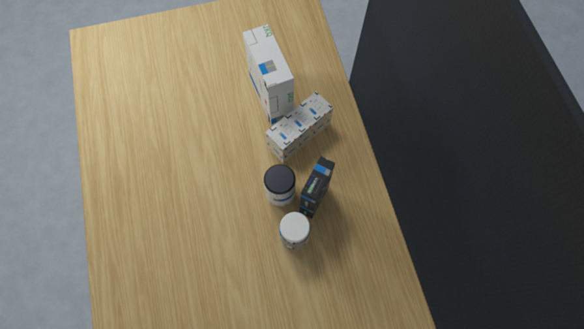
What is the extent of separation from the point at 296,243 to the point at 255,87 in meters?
0.459

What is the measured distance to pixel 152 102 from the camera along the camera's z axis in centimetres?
113.2

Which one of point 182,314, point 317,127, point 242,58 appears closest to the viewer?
point 182,314

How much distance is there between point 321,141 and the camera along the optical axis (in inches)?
42.97

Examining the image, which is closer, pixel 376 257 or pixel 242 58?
pixel 376 257

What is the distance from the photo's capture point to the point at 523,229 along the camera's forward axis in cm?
88.1

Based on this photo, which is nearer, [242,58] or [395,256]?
[395,256]

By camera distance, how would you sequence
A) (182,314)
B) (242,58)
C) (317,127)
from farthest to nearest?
(242,58) → (317,127) → (182,314)

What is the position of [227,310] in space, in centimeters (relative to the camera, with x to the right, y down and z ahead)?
(-14.9, 33.5, 94.0)

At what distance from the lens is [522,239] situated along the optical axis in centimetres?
89.4

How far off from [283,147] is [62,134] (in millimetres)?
1343

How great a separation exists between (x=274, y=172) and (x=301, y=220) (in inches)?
5.18

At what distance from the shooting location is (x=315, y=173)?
874 mm

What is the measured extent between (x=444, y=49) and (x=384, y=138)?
0.631 meters

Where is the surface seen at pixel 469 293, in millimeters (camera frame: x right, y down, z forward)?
(526, 381, 1211)

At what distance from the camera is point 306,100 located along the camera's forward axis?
1.030 metres

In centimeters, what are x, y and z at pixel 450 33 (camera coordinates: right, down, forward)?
(38.0, -31.5, 98.5)

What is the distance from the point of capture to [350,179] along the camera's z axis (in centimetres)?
105.5

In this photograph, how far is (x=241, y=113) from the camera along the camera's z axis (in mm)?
1121

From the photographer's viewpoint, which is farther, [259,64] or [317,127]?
[317,127]

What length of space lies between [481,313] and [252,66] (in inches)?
36.87

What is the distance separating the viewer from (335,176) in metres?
1.057

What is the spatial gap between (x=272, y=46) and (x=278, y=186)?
0.327 metres
